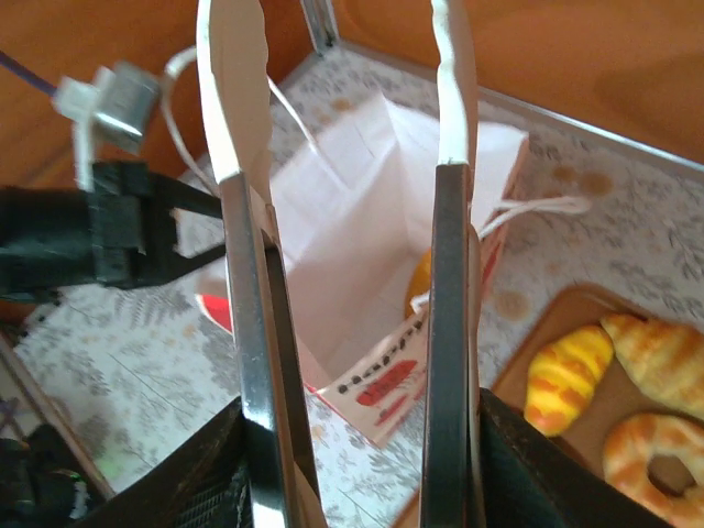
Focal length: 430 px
[request] With x growing to the right, is centre_x minus the doughnut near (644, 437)'s x less than zero?
[reply] Yes.
[request] Where, right or left, would the doughnut be in a top-bottom flipped copy of the picture?
[reply] Right.
